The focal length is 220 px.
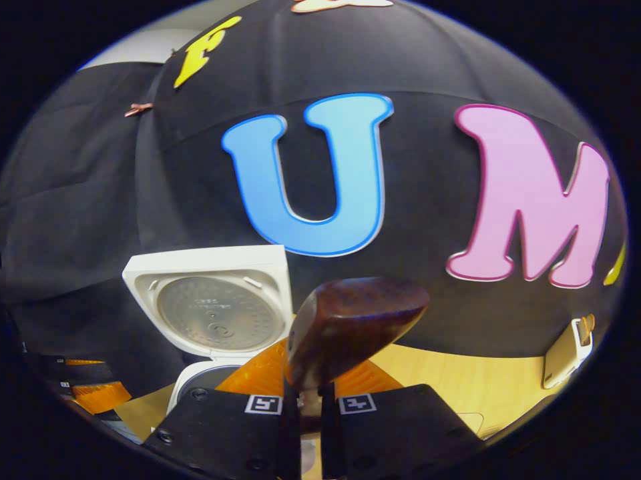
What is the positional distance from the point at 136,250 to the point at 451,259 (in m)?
0.80

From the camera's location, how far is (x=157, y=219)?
1.619 ft

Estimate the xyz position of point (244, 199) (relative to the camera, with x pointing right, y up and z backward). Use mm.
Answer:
(-144, 91, -390)

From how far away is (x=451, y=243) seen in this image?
10.79 inches

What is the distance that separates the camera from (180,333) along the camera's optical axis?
26.7cm

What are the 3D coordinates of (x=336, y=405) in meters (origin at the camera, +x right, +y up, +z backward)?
(0.008, -0.073, -0.061)

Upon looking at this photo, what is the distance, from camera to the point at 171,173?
45.1cm

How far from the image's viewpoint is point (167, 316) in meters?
0.24

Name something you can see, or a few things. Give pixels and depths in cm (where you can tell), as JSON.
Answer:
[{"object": "lid", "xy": [212, 304], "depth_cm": 24.8}, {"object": "holder", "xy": [566, 351]}, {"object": "spoon", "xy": [356, 319], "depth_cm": 5.2}]

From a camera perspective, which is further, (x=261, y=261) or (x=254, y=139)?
(x=254, y=139)

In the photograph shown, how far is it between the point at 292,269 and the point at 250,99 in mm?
400

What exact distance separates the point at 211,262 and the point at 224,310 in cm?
8.9

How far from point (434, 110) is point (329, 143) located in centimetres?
15.8

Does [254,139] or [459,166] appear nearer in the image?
[459,166]

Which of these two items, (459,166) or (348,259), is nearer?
(459,166)

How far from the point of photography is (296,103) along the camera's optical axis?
0.872 feet

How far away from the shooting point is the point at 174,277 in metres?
0.21

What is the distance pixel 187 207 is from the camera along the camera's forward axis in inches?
19.08
